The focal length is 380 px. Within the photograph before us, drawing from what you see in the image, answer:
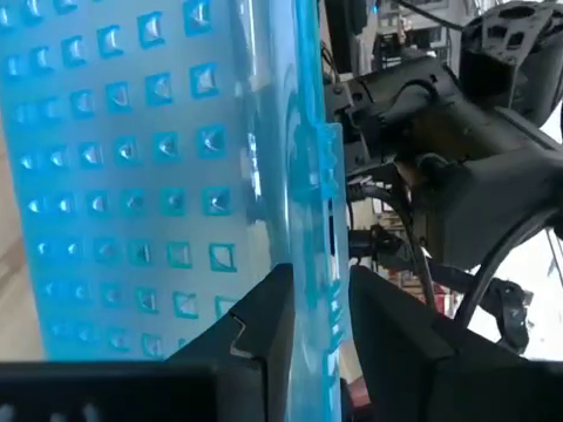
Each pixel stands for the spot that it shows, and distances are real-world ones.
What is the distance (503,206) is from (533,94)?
0.093m

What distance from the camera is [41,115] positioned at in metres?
0.152

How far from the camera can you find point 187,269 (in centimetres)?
13.5

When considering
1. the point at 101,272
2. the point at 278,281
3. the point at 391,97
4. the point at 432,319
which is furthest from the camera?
the point at 391,97

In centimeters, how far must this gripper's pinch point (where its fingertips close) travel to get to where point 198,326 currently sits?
5.5

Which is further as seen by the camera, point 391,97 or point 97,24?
point 391,97

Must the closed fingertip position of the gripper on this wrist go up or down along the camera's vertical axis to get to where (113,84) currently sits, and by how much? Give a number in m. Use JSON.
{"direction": "up", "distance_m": 0.065}

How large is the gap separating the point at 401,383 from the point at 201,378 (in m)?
0.048

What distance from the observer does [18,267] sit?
201mm

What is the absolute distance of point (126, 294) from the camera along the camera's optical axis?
149 mm

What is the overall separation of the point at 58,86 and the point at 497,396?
0.545ft

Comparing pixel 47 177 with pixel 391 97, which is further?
pixel 391 97

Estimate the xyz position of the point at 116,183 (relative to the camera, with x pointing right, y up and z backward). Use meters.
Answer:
(-0.061, 0.010, -0.142)

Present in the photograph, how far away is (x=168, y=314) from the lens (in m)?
0.142

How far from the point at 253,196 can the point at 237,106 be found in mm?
28

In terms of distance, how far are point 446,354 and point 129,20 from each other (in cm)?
13.6

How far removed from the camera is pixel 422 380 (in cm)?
6.1

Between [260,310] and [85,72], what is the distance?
0.384 feet

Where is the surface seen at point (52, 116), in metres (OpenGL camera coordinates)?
(-0.090, 0.037, -0.150)

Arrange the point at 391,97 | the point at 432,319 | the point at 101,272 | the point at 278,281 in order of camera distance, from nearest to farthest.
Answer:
the point at 432,319
the point at 278,281
the point at 101,272
the point at 391,97

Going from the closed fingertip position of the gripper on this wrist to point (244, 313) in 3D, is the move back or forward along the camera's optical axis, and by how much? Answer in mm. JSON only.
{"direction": "back", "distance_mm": 35}

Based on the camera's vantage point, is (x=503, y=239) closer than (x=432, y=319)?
No

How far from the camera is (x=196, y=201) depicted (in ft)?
0.424

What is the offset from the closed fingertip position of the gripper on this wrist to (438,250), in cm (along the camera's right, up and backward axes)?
(6.0, 0.2, -6.4)

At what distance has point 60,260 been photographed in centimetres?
16.1

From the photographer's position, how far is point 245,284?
0.413 feet

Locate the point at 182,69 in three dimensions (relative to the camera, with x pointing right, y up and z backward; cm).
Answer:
(-3.2, 4.6, -12.4)
